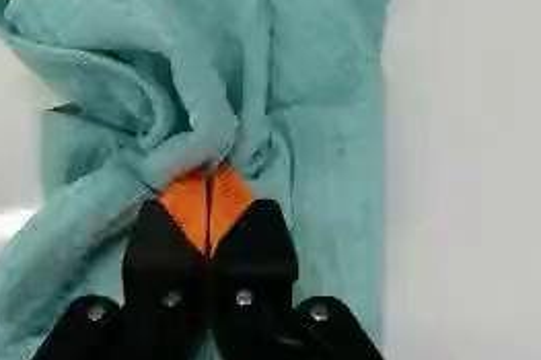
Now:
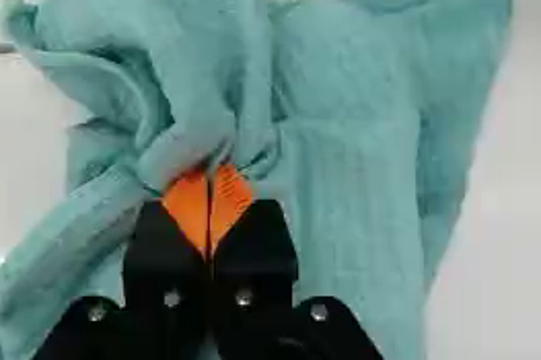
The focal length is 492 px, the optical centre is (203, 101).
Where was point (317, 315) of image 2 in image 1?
on the gripper
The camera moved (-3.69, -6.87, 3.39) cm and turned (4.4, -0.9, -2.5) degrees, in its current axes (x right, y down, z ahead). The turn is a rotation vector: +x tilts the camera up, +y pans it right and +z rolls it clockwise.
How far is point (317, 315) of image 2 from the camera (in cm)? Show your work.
In image 1: it moves with the camera, so can't triangulate
Depth ≈ 12.3 cm
